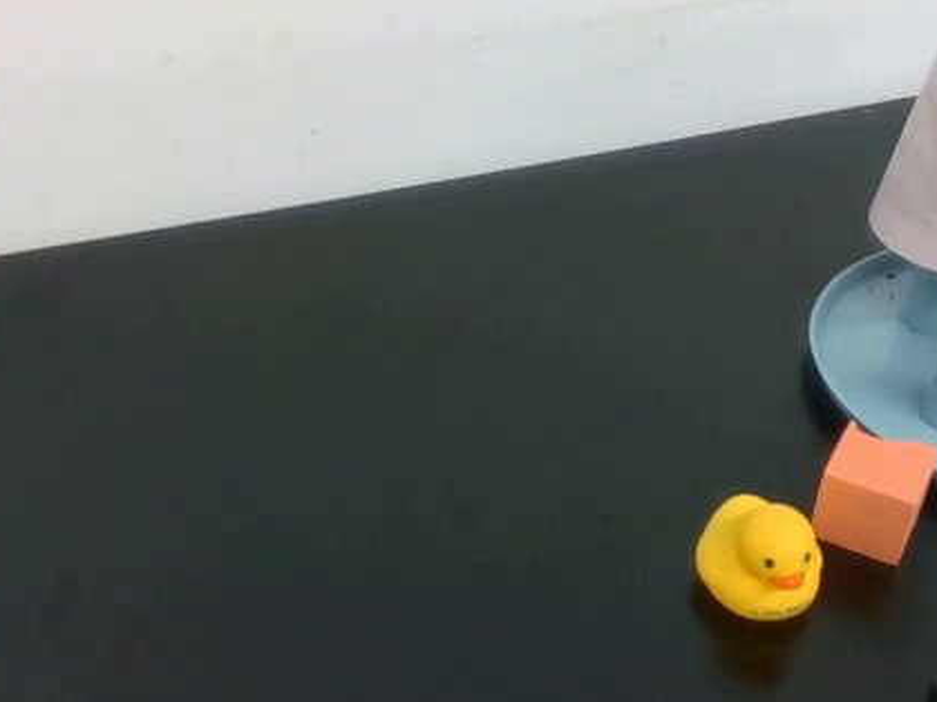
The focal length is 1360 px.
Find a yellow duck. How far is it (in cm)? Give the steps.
Location: (759, 553)
Edge pixels: (698, 541), (818, 577)
Apparent span = √((818 − 698)² + (577 − 541)²) = 125 px
Actual span ≈ 4.7 cm
Distance from the camera = focal length × actual span ÷ apparent span = 1360 × 4.7 ÷ 125 = 51.1 cm
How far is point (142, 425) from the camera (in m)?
0.591
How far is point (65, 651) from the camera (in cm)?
49.2
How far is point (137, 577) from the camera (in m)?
0.522
